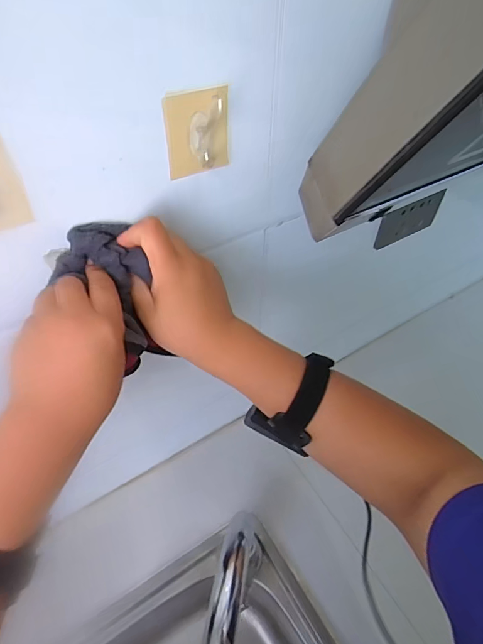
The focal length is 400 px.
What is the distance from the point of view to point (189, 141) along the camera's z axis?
1.043 ft

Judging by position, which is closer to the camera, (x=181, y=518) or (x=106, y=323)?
(x=106, y=323)

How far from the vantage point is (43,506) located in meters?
0.252

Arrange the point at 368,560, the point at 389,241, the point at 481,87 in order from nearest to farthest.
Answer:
the point at 481,87
the point at 368,560
the point at 389,241

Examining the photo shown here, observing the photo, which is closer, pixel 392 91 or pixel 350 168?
pixel 392 91

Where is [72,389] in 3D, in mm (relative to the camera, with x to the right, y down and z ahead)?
(-110, 44, 263)

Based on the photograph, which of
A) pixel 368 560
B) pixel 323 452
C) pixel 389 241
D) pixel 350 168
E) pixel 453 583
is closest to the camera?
pixel 453 583

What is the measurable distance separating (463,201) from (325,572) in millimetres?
961

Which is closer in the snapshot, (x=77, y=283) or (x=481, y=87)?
(x=481, y=87)

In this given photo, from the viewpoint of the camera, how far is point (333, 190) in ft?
0.994

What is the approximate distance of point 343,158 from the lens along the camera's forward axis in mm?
292

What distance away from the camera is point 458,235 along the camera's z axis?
1.118m

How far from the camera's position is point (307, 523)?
0.618m

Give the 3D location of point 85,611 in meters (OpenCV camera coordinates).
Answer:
(-0.206, 0.381, 0.536)

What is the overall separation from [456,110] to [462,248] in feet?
3.572

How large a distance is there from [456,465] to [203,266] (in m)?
0.249

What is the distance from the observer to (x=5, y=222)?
0.902 feet

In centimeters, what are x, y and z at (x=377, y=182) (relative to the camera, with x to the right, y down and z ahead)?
(8.4, -8.6, 24.5)

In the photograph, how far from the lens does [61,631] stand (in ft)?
1.671

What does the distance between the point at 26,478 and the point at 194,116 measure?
276mm

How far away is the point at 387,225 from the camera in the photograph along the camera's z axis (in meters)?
0.561

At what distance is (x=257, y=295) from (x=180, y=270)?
0.201 meters

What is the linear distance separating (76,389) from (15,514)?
78 mm
